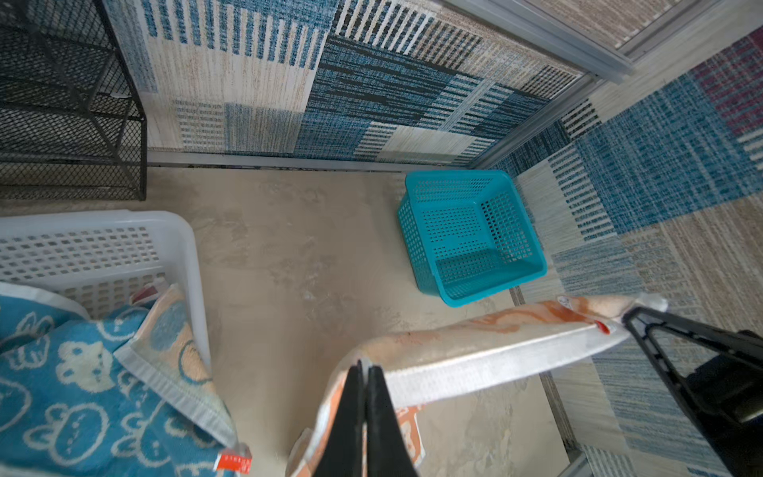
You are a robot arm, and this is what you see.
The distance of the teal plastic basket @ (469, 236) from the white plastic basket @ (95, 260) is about 0.721 m.
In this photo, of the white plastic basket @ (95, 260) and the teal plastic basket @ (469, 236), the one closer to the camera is the white plastic basket.
